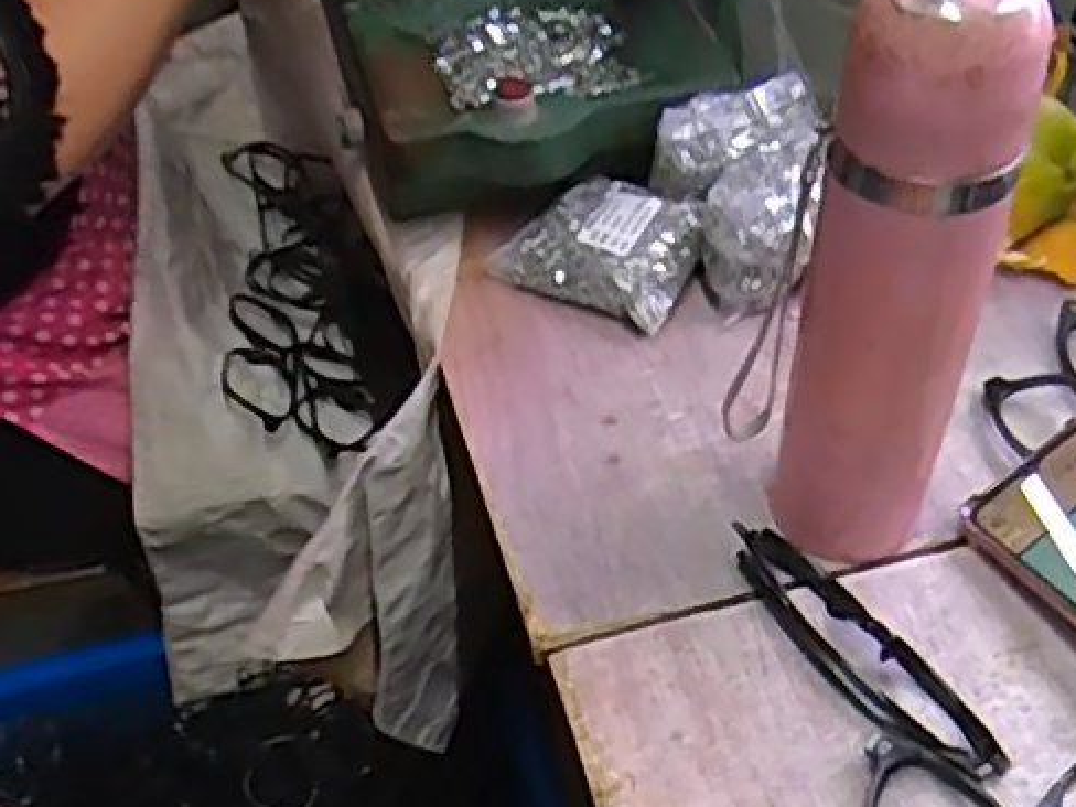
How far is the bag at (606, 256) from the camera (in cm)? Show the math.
Edges: (503, 244), (674, 309)
Actual span ≈ 9.5 cm
Span in pixels = √((674 − 503)² + (309 − 244)²) = 183 px
Focal length ≈ 1240 px
Depth = focal length × actual span ÷ span in pixels = 1240 × 9.5 ÷ 183 = 64.4 cm
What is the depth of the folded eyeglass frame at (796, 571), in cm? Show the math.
Edges: (732, 524), (988, 779)
Actual span ≈ 14.3 cm
Span in pixels = √((988 − 732)² + (779 − 524)²) = 361 px
Depth = focal length × actual span ÷ span in pixels = 1240 × 14.3 ÷ 361 = 49.1 cm
